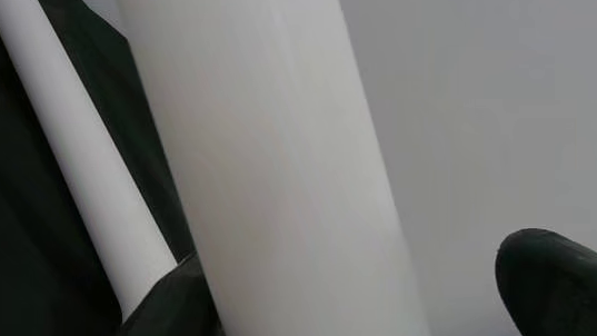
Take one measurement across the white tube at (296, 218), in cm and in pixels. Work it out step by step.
True size ≈ 3.1 cm
Edges: (197, 246), (390, 192)
Size in the image = √((390 - 197)² + (246 - 192)²) = 200 px
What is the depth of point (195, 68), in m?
0.062
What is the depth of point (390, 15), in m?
0.422
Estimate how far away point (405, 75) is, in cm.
46.9
